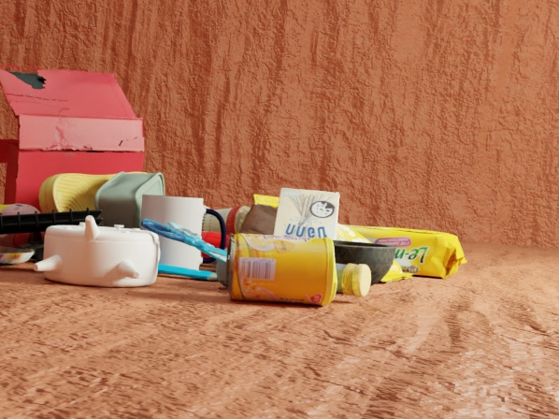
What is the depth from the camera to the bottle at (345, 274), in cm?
93.2
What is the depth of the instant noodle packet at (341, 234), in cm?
123.7
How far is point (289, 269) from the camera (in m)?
0.817
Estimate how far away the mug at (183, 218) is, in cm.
110.5
